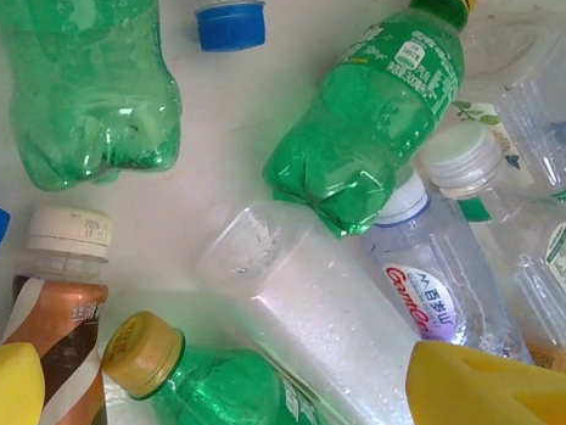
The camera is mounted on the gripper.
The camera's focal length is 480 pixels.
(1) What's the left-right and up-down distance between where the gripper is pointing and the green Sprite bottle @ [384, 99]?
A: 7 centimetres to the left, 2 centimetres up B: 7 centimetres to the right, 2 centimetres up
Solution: B
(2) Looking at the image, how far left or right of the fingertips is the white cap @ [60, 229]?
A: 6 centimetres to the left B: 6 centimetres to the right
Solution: A
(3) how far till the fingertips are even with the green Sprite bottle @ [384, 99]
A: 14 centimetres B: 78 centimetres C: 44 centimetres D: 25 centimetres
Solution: A
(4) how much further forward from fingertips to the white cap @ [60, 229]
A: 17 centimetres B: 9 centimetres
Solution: B
